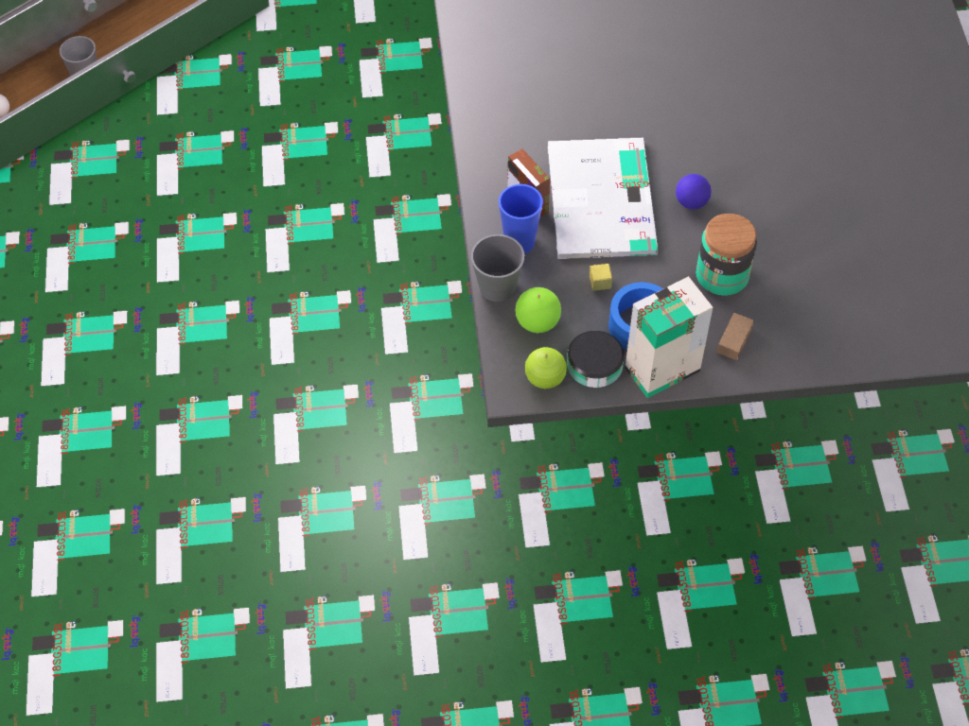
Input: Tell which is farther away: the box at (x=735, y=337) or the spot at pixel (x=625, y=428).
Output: The spot at pixel (x=625, y=428)
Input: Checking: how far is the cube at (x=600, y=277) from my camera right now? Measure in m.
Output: ~2.51 m
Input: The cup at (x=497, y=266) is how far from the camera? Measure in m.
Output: ~2.54 m
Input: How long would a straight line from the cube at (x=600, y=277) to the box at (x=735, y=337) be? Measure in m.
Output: ~0.23 m
